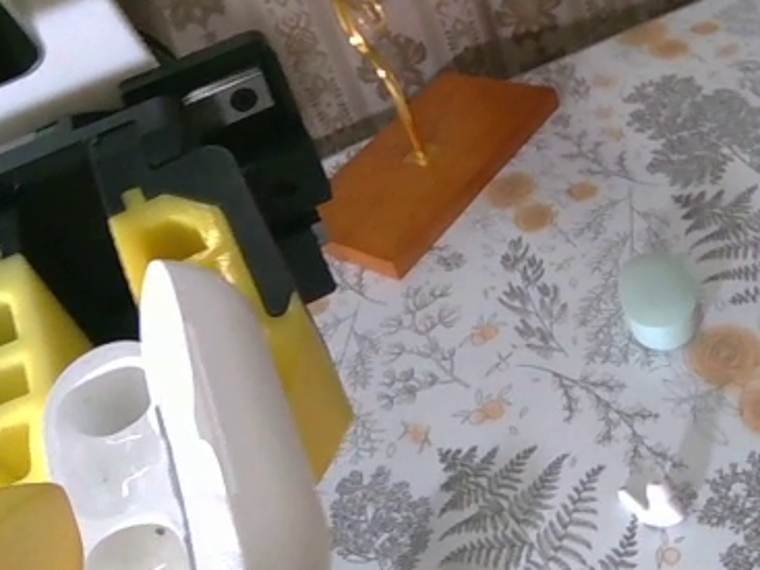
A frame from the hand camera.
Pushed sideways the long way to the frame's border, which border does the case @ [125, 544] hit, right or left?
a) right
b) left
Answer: a)
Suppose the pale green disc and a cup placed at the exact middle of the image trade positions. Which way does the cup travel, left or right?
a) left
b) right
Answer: b)
